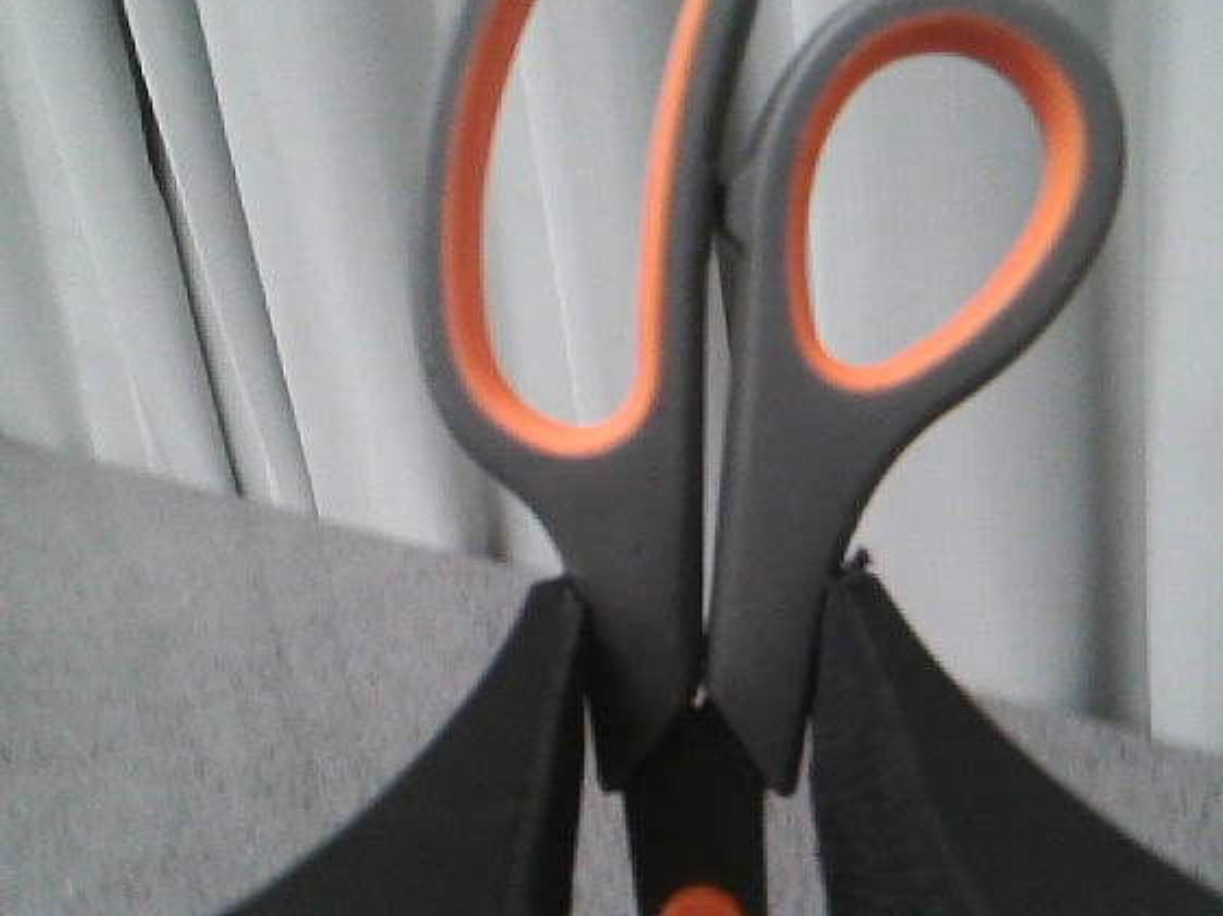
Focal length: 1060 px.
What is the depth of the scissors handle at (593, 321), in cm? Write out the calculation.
Physical size ≈ 3.4 cm
Edge pixels: (419, 307), (702, 330)
Apparent size = √((702 − 419)² + (330 − 307)²) = 284 px
Distance from the camera = focal length × physical size / apparent size = 1060 × 3.4 / 284 = 12.7 cm
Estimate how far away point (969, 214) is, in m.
0.370
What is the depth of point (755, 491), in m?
0.127
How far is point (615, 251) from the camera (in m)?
0.427
